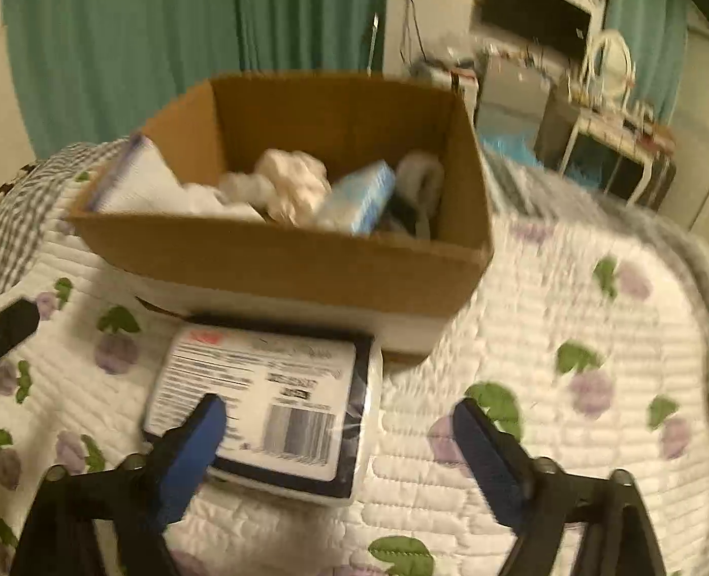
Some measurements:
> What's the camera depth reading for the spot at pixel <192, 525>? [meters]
0.126 m.
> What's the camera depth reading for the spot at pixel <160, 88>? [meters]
0.943 m.
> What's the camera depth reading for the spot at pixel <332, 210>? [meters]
0.206 m.
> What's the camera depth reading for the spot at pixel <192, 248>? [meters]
0.116 m.
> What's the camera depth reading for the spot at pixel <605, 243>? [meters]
0.227 m.
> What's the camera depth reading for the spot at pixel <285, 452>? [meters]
0.113 m.
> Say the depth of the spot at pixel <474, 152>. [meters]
0.150 m.
